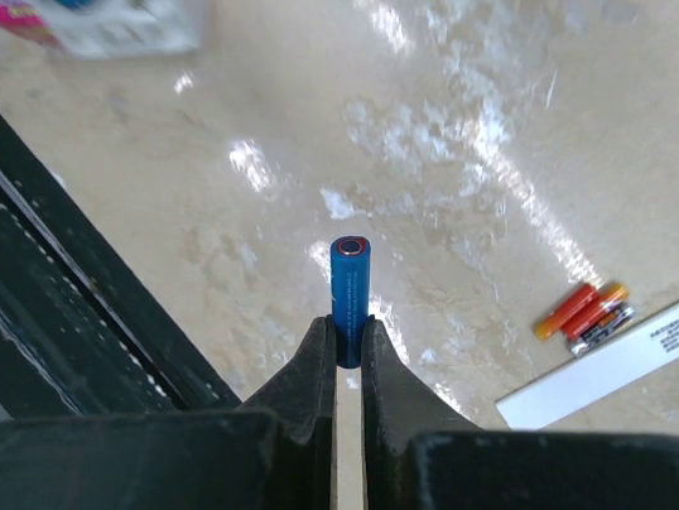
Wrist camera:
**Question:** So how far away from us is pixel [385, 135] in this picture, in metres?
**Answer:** Maybe 0.30 metres.

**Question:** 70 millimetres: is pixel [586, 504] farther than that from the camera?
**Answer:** No.

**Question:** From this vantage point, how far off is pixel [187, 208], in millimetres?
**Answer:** I'd say 331 millimetres.

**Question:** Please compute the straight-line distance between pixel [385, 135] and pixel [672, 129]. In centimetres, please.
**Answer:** My estimate is 16 centimetres.

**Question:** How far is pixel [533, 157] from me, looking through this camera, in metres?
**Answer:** Depth: 0.29 metres.

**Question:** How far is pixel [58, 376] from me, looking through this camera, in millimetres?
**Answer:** Roughly 362 millimetres from the viewpoint.

